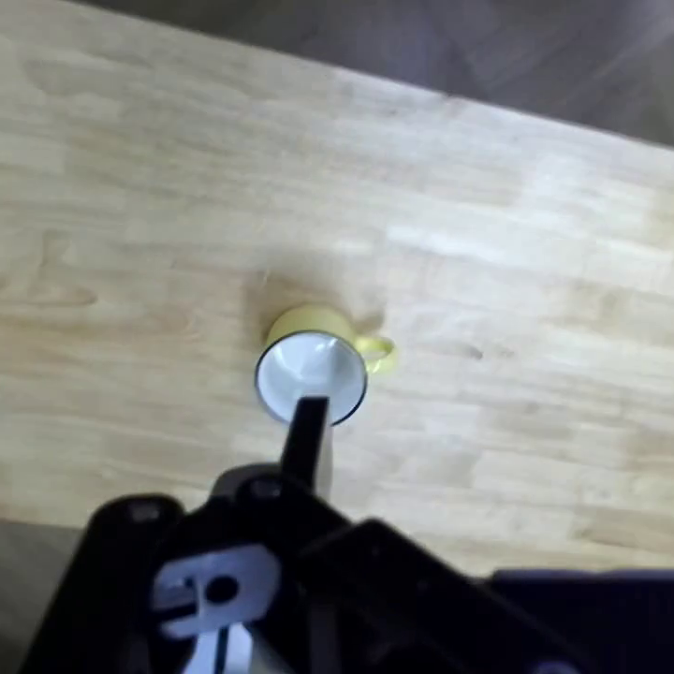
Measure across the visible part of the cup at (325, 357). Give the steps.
Actual size ≈ 11.0 cm
Edges: (288, 422), (349, 318)
Size in the image = √((349 - 288)² + (422 - 318)²) = 121 px
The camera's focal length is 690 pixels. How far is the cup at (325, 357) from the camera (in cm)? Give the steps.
Depth = focal length · actual size / size in the image = 690 · 11.0 / 121 = 62.7 cm
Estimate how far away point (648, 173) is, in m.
0.63
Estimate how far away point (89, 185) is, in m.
0.59
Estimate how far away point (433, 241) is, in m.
0.64
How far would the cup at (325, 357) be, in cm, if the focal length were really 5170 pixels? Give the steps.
Depth = focal length · actual size / size in the image = 5170 · 11.0 / 121 = 470.0 cm
